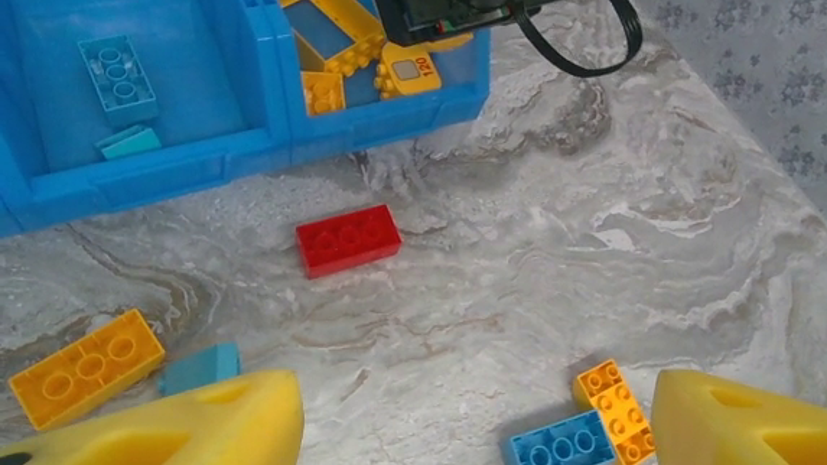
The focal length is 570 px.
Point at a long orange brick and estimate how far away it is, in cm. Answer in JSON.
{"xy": [87, 368], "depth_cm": 29.6}
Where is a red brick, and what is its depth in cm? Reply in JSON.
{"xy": [347, 238], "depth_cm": 37.5}
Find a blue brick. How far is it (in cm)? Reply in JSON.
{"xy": [556, 451], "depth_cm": 35.1}
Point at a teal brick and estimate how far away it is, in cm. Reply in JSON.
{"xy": [198, 368], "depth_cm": 29.5}
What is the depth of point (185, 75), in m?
0.42
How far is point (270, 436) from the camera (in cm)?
8.1
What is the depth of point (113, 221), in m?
0.36
